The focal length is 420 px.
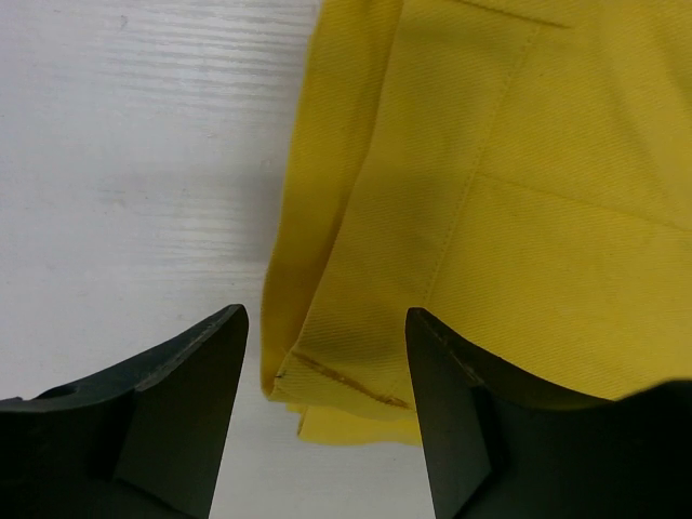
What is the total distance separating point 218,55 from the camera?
15.7 centimetres

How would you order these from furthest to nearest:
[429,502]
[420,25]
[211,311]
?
[429,502]
[211,311]
[420,25]

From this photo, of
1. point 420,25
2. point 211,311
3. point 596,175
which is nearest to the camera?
point 420,25

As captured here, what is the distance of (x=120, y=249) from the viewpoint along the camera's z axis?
18.4 cm

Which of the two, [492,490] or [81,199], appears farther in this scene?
[81,199]

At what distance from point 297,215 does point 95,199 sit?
0.089 m

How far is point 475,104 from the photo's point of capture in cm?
14.7

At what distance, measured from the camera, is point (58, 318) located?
0.641 feet

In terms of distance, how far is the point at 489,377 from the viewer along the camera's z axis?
83mm

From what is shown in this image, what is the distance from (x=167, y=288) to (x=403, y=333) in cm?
11.0

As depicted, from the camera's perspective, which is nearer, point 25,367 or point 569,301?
point 569,301

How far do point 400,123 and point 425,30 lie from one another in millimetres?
30

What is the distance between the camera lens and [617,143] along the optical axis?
159 mm

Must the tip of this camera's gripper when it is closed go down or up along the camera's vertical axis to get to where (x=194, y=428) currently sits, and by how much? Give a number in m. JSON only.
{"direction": "down", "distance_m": 0.021}

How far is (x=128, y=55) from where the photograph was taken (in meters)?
0.155

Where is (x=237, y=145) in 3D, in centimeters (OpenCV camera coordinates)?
(-4.2, -4.9, 17.0)

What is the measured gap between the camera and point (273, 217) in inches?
7.19

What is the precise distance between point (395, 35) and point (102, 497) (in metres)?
0.147

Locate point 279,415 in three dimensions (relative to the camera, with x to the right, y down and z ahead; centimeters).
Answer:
(-3.3, 8.0, 22.6)

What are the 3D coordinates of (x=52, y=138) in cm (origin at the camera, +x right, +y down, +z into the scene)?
(-11.4, -5.0, 16.5)

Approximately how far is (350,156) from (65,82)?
0.366 ft

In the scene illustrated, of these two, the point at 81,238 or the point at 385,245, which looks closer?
the point at 385,245

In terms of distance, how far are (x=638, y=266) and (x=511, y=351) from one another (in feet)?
0.208

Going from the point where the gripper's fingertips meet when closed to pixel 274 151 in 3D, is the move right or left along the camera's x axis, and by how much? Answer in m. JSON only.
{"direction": "left", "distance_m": 0.022}

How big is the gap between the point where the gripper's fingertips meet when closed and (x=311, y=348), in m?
0.014

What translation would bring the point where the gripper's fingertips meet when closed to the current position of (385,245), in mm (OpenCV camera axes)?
(21, -24, 3)

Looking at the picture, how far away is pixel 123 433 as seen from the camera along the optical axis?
0.068 m
